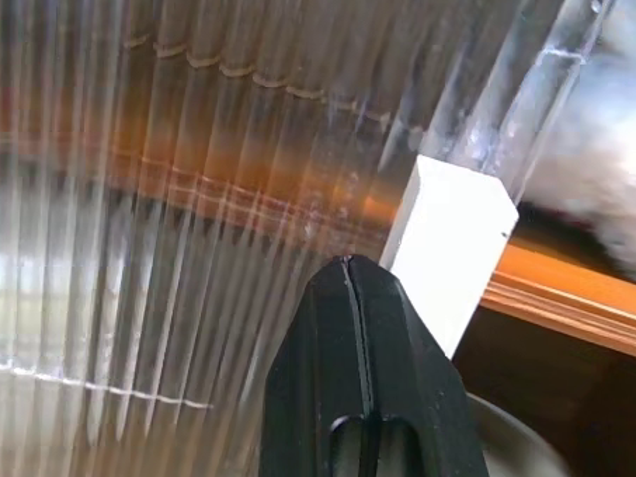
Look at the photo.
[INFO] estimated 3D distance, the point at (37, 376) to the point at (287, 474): 14.7 cm
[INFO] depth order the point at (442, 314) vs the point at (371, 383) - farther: the point at (442, 314)
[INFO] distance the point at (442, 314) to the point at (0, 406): 16.1 cm
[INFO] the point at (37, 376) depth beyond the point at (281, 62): 5.5 cm
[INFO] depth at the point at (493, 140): 12.2 cm
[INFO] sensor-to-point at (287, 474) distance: 6.6 cm
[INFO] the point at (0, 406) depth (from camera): 18.6 cm
